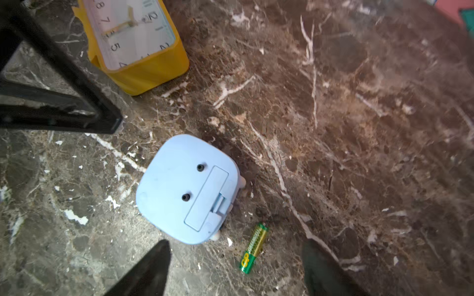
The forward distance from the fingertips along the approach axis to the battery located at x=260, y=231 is 62 millimeters.
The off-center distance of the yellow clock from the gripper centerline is 124 millimeters to the left.
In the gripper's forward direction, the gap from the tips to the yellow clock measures 175 millimeters.
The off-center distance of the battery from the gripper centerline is 27 millimeters to the right.
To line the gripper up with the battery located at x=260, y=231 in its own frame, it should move 27 millimeters to the right and 63 millimeters down.
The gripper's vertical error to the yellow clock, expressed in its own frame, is 100 millimeters up.
